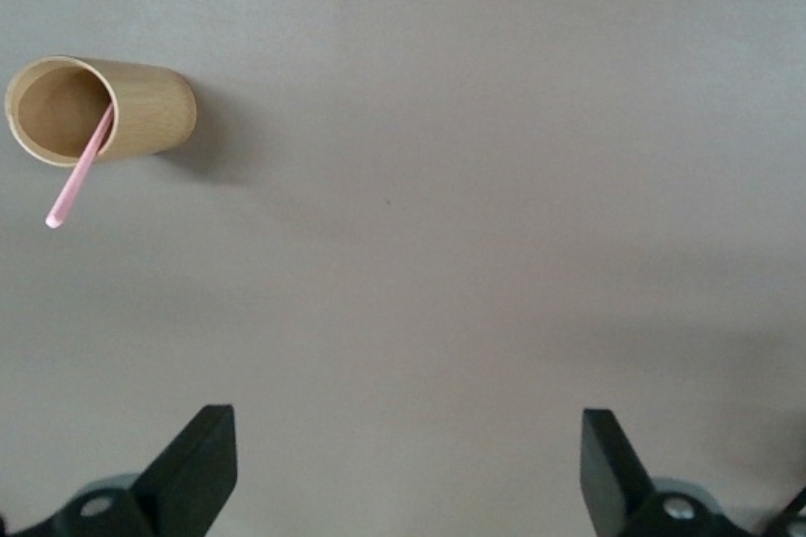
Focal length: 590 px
(1) left or right of the gripper, the pink chopstick at pixel (66, 198)? Reply in plain English.
Solution: Left.
(2) How much should the hand move up or down, in its own frame, to line up with the tan cup at pixel (57, 102)? Reply in plain English.
Solution: That's 10.8 cm up, gripper frame.
(3) To get my fingers lined up with the tan cup at pixel (57, 102), which way and how far do I move sideways? Reply in plain English.
Solution: Roughly 30.1 cm to the left.
(4) How far ahead of the fingertips, along the gripper's axis, is the pink chopstick at pixel (66, 198)? Reply in plain English.
Solution: The pink chopstick at pixel (66, 198) is 21.9 cm ahead.
(5) The tan cup at pixel (57, 102): how far in front of the fingers, along the direction the hand points? Reply in plain English.
Solution: The tan cup at pixel (57, 102): 31.5 cm.
